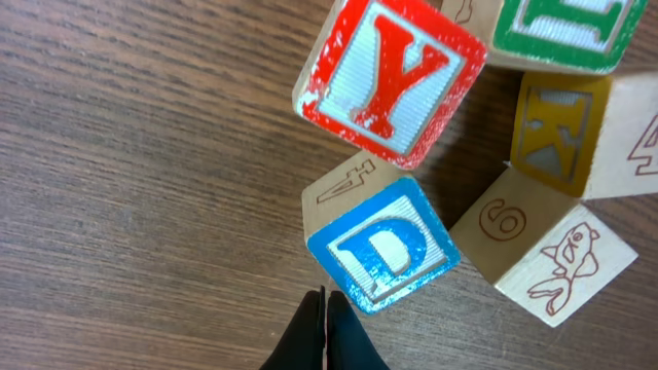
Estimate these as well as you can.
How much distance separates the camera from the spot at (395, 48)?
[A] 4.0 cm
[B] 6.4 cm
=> B
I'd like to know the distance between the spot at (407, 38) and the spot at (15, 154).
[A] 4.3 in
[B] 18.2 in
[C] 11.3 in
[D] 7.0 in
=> A
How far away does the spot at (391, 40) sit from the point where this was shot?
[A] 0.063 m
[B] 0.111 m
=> A
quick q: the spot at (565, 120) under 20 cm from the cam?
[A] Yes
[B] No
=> A
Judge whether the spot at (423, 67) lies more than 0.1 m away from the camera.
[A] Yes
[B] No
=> B
